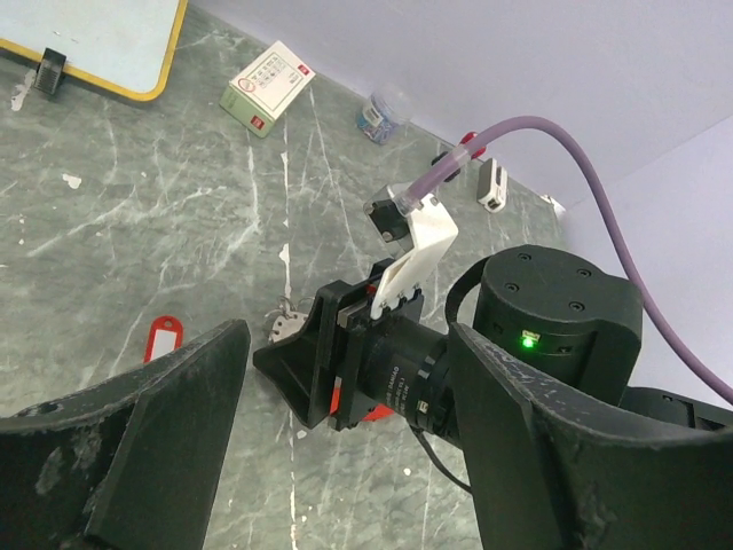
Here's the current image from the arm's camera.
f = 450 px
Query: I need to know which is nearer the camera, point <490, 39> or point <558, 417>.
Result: point <558, 417>
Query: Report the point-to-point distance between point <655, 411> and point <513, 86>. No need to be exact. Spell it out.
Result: fifty-seven centimetres
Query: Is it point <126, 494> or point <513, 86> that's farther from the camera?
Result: point <513, 86>
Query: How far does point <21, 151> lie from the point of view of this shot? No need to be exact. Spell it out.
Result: thirty-two centimetres
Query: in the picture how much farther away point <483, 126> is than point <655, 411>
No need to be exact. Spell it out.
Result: fifty-one centimetres
